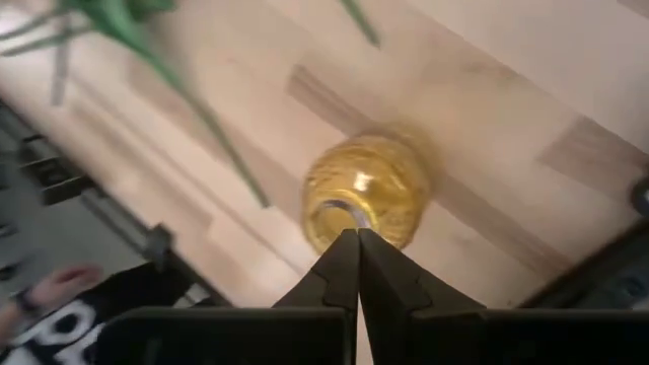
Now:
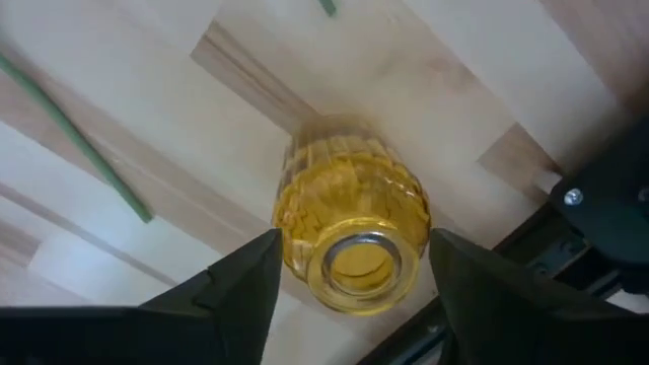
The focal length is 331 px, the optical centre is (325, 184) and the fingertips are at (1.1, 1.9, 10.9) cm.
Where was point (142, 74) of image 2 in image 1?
[259, 106]
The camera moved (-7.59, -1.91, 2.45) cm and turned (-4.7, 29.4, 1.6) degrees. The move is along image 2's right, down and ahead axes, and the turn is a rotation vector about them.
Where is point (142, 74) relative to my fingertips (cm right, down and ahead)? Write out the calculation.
In image 1: (259, 106)
Lens distortion: small
Without the rotation = (259, 106) rotated by (4.7, -29.4, -1.6) degrees = (31, 53)
Disparity in x = 31 - 142 = -111 px
Pixels from centre = 31 - 325 = -294 px
Depth = (focal length * move right - pixels from centre * move ahead) / disparity = (331 * (-7.59) - (-294) * 2.45) / (-111) = (-2512.29 - (-720.3)) / (-111) = -1791.99 / (-111) = 16.1 cm
Right of the camera = (x - centre x) * depth / focal length = (142 - 325) * 16.1 / 331 = -8.9 cm
Down from the camera = (y - centre y) * depth / focal length = (74 - 184) * 16.1 / 331 = -5.4 cm
Offset = (right, down, depth) - fingertips = (-8.9, -5.4, 16.1) - (1.1, 1.9, 10.9) = (-10.0, -7.3, 5.2) cm
Between the fingers? no
